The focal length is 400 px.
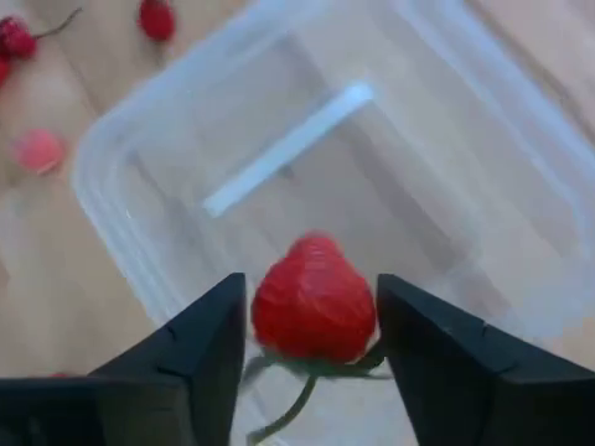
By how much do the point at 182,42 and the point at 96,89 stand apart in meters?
0.06

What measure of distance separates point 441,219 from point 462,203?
14 millimetres

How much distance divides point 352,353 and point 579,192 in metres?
0.20

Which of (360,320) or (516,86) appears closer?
(360,320)

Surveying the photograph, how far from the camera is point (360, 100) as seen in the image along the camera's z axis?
0.24m

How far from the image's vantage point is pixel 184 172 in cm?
24.1

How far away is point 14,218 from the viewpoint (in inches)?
9.66

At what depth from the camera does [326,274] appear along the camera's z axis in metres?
0.09

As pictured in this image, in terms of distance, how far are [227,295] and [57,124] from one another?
22.6 cm

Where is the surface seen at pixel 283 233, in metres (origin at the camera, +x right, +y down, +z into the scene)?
(-0.008, 0.006, 0.230)

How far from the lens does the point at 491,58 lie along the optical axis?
9.28 inches

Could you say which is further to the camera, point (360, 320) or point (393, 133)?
point (393, 133)

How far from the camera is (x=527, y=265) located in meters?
0.22

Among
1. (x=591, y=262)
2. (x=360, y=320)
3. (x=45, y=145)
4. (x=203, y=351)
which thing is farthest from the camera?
(x=45, y=145)

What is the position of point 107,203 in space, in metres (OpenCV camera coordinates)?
(-0.116, -0.012, 0.242)

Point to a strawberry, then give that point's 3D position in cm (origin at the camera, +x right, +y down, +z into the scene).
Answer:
(314, 301), at (0.4, 1.7, 8.8)

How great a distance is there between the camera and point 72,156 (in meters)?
0.25

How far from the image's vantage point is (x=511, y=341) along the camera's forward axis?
0.07 meters
